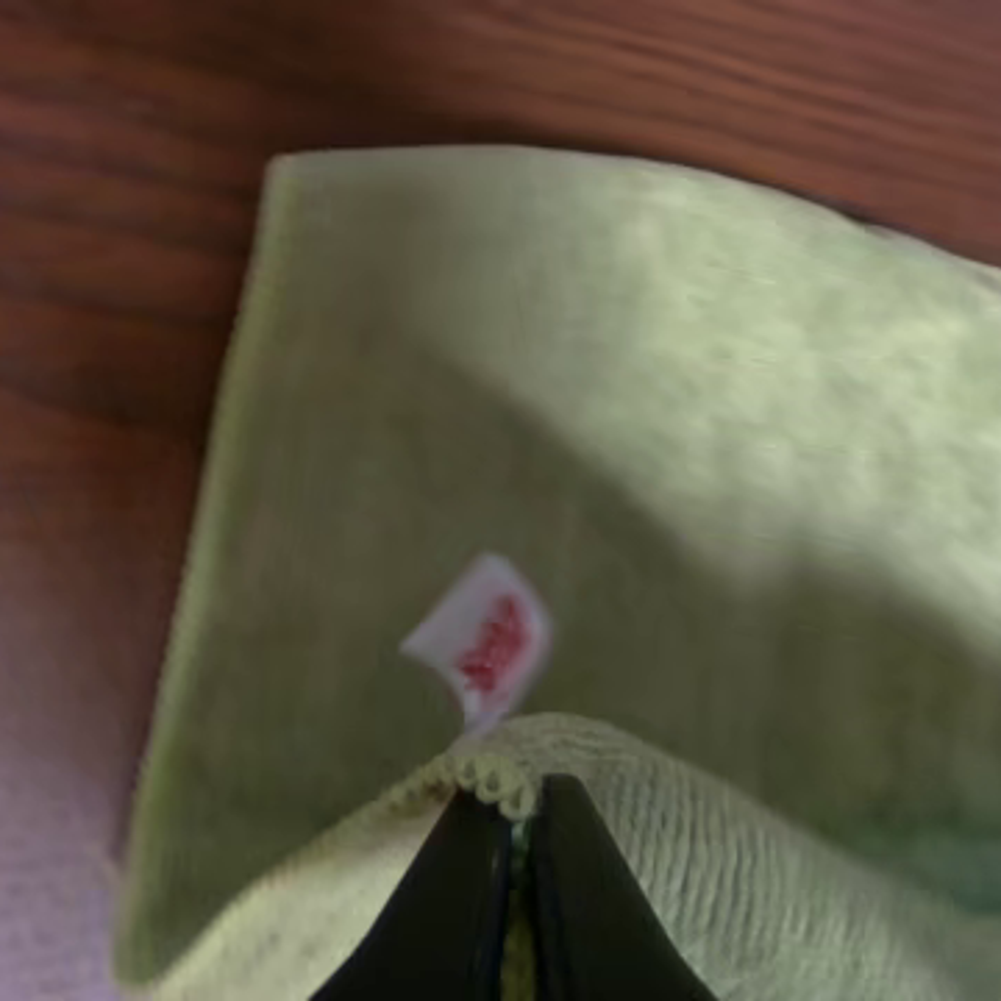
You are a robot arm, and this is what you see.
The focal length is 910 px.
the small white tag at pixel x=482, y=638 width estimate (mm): 25
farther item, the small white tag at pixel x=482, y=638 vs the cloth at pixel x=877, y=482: cloth
